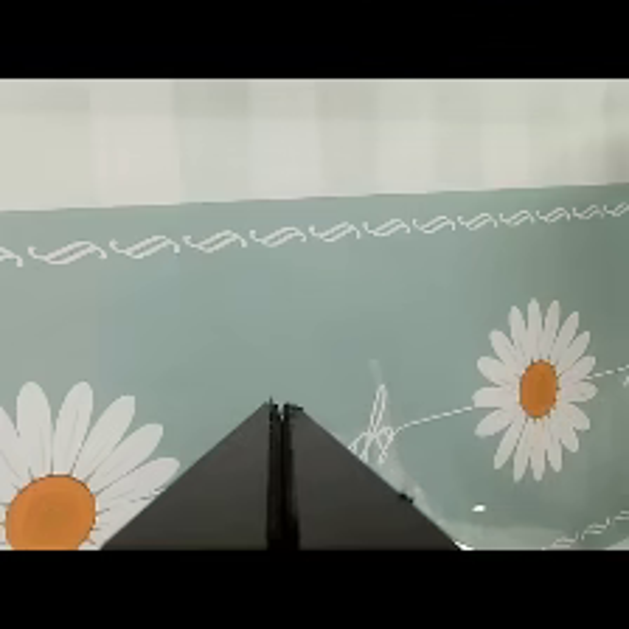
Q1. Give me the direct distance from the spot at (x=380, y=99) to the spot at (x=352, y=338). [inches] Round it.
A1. 5 inches

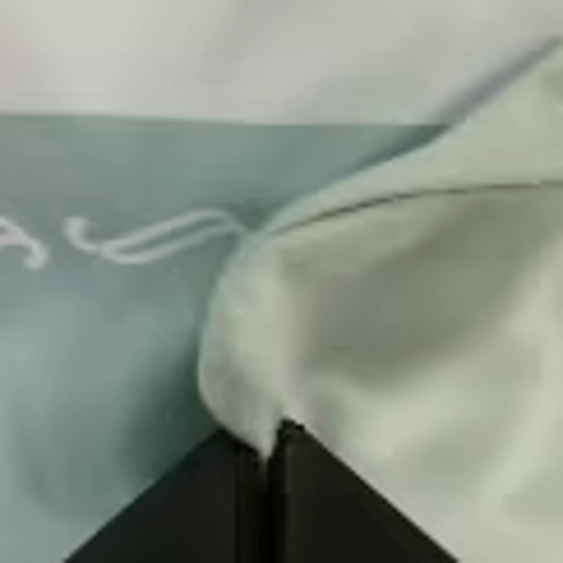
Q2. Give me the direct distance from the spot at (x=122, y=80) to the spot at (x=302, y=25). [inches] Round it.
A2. 1 inch

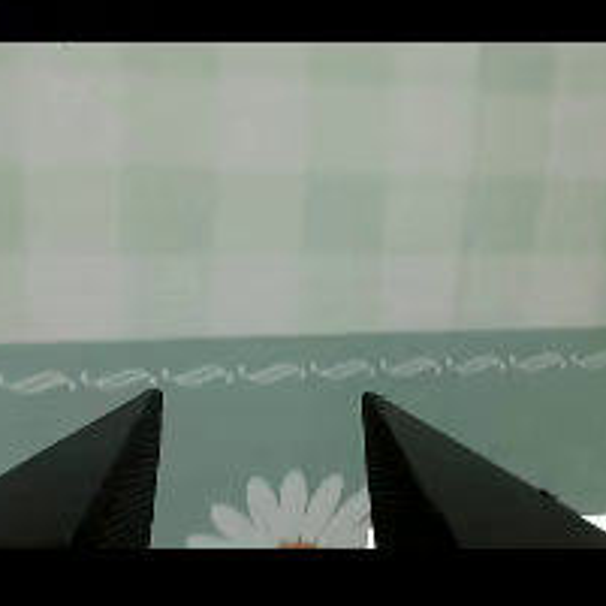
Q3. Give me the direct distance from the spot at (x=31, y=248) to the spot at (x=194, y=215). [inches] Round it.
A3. 3 inches

